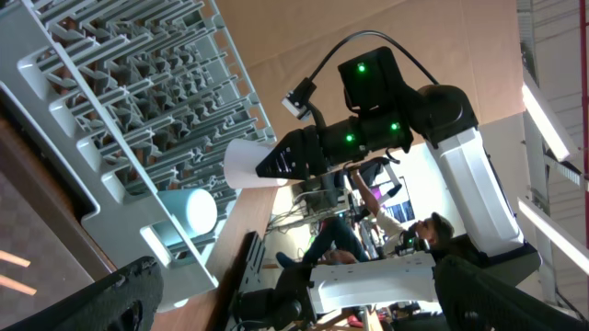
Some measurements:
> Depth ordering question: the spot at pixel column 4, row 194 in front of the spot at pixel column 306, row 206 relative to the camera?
Yes.
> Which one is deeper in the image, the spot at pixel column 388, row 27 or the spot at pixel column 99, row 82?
The spot at pixel column 388, row 27, by depth.
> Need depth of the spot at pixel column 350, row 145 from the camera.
I'd estimate 391 millimeters.
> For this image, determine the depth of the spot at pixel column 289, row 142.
383 millimeters.
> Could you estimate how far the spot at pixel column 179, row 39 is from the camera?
The depth is 508 millimeters.
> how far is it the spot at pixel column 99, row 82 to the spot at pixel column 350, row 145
338 millimeters
